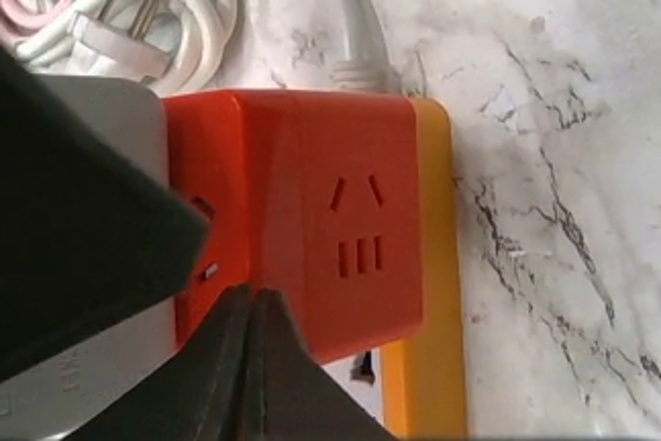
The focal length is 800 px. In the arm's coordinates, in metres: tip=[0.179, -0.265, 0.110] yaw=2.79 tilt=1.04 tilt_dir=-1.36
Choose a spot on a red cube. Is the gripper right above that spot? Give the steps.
Red cube: at (333, 227)
Going straight down, the gripper lands at: (347, 289)
Gap right in the picture ≈ 0.000 m
Gap up in the picture ≈ 0.013 m
Picture right, in the arm's axes = (cos(yaw), sin(yaw)) = (cos(2.79), sin(2.79)) = (-0.939, 0.344)
Picture up, in the arm's axes = (-sin(yaw), cos(yaw)) = (-0.344, -0.939)
Move = gap right × picture right + gap up × picture up = 0.000 × (-0.939, 0.344) + 0.013 × (-0.344, -0.939) = (-0.004, -0.012) m
Target = tip + move = (0.179, -0.265) + (-0.004, -0.012) = (0.175, -0.277) m
Length of the move = √((-0.004)² + (-0.012)²) = 0.013 m
Lined up (within 0.02 m)? 0.013 < 0.02, so yes
